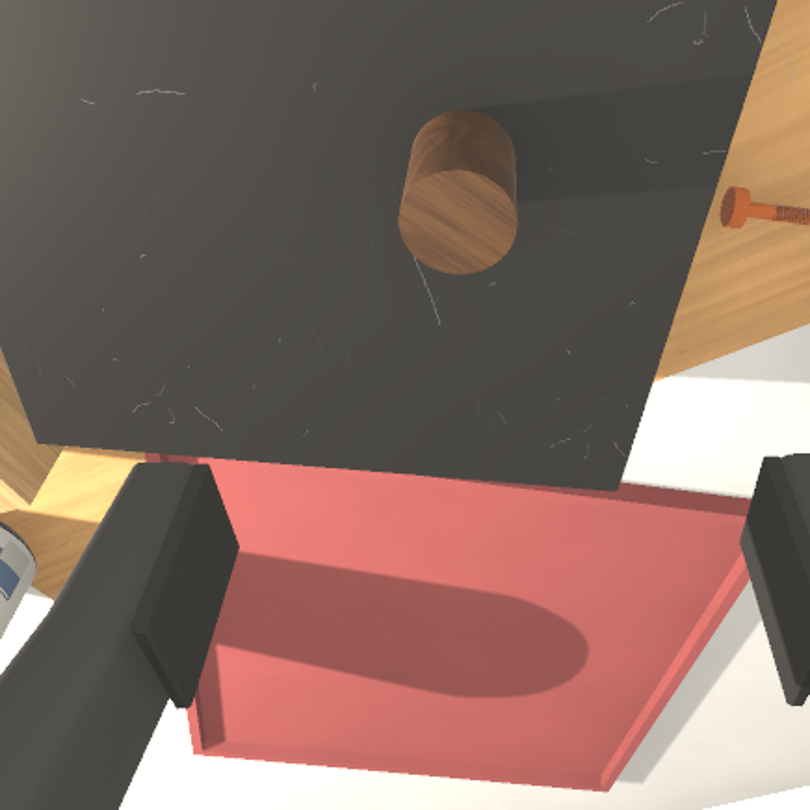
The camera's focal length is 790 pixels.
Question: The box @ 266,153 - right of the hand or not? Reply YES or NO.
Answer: NO

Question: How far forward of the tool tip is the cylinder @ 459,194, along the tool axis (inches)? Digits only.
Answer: 2.5

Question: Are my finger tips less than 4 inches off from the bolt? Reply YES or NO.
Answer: NO

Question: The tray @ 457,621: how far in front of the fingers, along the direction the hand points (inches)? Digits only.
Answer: 5.8

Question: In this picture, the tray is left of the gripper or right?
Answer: left

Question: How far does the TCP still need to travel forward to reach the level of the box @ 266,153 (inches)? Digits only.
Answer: 3.6

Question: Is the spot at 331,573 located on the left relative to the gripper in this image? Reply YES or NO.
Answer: YES

